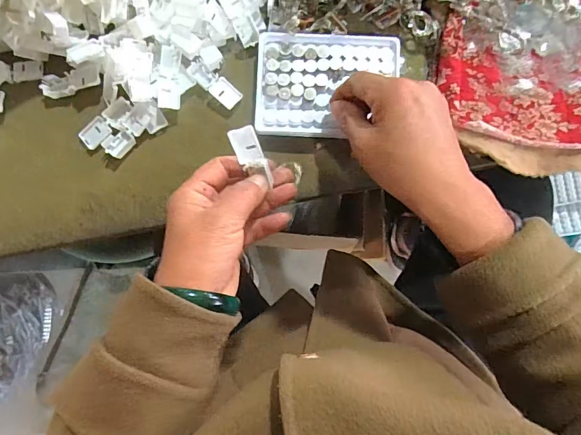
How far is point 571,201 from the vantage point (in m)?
0.777

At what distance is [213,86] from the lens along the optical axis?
37.1 centimetres

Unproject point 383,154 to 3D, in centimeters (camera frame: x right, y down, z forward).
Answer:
(6.6, -4.4, 28.0)

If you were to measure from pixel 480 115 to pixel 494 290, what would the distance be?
0.584 ft

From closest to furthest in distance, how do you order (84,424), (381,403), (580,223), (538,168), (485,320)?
(381,403), (84,424), (485,320), (538,168), (580,223)

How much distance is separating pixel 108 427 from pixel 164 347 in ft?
0.179

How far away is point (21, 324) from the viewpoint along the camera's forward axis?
916 mm

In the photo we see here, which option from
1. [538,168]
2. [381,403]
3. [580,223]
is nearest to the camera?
[381,403]

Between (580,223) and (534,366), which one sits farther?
(580,223)

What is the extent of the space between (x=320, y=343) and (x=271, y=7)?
1.052 ft

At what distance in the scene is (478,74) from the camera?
0.362 metres

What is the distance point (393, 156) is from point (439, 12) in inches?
7.27

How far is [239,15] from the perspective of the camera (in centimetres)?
36.3

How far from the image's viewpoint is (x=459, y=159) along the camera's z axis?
0.932 feet

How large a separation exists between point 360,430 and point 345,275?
25.2cm

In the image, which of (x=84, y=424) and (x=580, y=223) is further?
(x=580, y=223)

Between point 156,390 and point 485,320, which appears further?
point 485,320

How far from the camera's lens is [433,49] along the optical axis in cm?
37.9

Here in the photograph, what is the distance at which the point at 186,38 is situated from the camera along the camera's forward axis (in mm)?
359

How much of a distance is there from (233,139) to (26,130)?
0.218 m

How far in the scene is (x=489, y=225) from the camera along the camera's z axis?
0.262 meters

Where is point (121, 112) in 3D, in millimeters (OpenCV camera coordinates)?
(-157, -97, 369)

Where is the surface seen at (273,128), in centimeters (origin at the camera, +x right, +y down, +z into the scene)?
(-1.6, -8.1, 36.2)
